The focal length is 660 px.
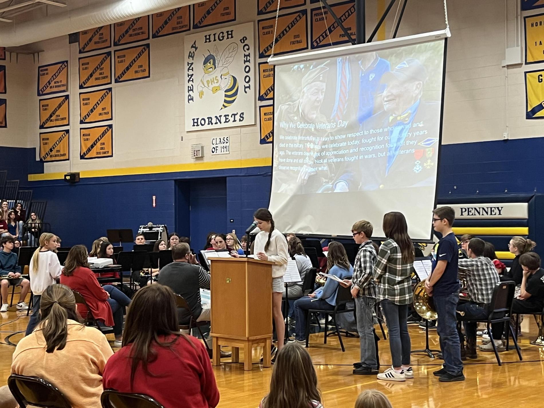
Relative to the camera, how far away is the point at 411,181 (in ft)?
29.1

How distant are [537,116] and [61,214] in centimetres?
1228

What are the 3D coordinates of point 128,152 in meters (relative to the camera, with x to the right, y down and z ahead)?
(-3.52, -1.27, 16.14)

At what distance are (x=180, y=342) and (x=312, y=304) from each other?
477 cm

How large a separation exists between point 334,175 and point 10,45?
10515mm

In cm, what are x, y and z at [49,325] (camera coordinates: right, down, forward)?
(-110, 60, 326)

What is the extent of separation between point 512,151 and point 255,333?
6.31 m

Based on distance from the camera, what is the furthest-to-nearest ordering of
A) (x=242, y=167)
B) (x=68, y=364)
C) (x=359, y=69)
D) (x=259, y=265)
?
(x=242, y=167) → (x=359, y=69) → (x=259, y=265) → (x=68, y=364)

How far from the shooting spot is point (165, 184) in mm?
15414

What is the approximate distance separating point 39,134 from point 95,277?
1232 centimetres

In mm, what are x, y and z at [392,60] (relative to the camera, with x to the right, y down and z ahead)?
(1712, -2043, 9336)

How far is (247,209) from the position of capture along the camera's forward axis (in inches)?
554

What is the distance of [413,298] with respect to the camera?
20.1ft

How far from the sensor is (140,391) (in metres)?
2.69

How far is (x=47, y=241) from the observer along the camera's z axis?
7840mm

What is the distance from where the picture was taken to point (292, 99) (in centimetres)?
1033

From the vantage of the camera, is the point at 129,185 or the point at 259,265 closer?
the point at 259,265

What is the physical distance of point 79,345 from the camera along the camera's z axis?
328 cm

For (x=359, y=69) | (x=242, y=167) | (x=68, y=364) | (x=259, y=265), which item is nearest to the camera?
(x=68, y=364)

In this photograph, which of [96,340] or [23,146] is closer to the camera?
[96,340]

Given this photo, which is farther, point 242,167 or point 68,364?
point 242,167

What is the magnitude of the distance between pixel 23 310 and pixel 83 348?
8227 millimetres

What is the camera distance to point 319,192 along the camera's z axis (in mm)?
9805
